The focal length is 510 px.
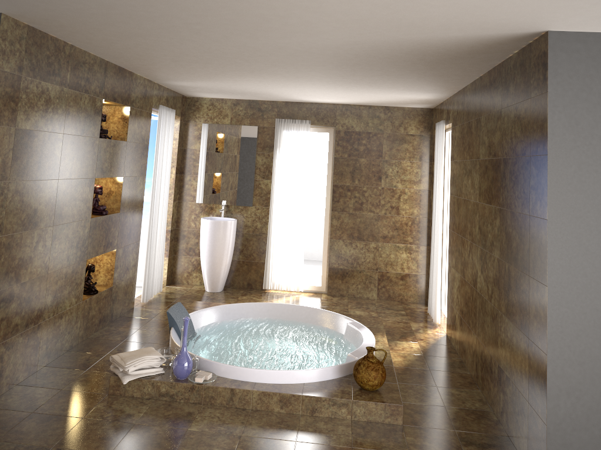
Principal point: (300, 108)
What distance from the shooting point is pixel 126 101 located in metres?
5.10

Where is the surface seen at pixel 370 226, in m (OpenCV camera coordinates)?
(0.90, 1.54, 6.59)

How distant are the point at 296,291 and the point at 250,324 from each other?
1.66 metres

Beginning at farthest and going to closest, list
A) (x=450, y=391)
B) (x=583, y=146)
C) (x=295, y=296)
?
(x=295, y=296) → (x=450, y=391) → (x=583, y=146)

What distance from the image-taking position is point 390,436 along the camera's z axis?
3.16 metres

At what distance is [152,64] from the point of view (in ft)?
15.5

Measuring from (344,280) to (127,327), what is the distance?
9.15 feet

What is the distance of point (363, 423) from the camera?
3303mm

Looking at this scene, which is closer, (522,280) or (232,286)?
(522,280)

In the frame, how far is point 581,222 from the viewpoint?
2.78 metres

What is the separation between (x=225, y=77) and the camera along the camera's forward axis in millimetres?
5184

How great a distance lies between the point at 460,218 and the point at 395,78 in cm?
149

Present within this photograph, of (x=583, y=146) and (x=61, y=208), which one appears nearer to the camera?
(x=583, y=146)

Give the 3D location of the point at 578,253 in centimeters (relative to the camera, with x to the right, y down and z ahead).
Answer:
(152, 79, 276)

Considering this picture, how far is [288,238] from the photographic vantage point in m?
6.66

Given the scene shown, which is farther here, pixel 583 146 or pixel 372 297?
pixel 372 297

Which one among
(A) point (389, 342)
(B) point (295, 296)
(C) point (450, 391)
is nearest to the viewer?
(C) point (450, 391)

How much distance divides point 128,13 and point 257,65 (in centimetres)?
157

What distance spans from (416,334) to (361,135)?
2536 millimetres

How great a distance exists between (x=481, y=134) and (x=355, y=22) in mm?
1877

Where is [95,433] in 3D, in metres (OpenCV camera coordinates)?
(-1.21, 1.92, 2.99)

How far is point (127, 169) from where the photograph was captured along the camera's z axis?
5.19 m

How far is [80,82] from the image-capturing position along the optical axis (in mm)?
4211
